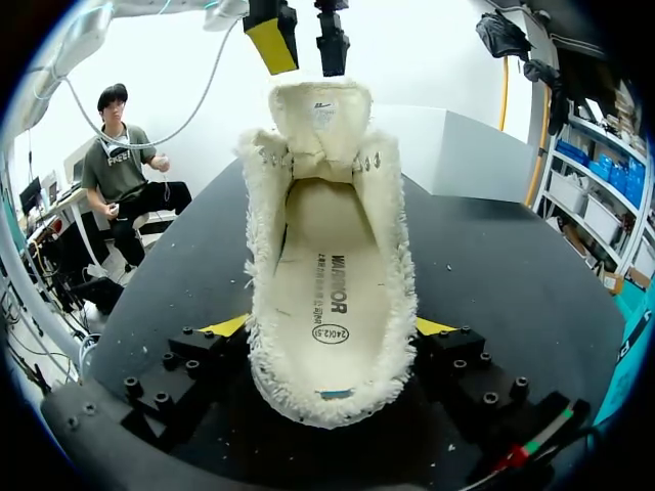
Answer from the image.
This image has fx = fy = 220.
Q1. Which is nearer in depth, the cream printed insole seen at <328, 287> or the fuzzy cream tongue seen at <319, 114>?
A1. cream printed insole

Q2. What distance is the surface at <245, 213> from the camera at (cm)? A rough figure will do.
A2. 24

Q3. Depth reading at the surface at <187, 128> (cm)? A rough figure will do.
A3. 115

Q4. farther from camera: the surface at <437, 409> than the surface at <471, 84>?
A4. No.

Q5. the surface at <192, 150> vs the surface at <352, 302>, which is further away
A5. surface at <192, 150>

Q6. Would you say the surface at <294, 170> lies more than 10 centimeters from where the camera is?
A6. Yes.

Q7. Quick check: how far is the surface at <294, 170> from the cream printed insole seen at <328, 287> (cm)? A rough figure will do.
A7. 10

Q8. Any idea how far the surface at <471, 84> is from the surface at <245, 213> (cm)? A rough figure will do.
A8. 182

